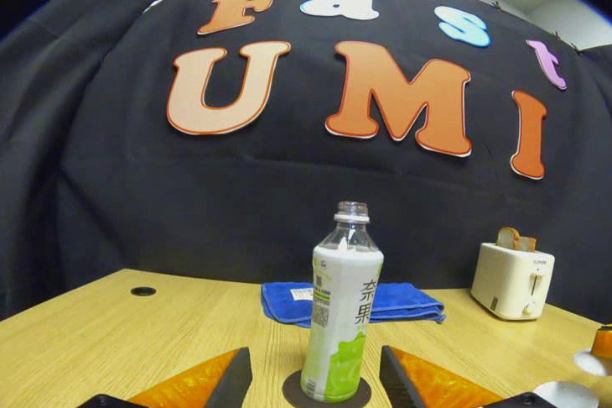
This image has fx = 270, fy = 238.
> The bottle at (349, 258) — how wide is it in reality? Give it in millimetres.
49 millimeters
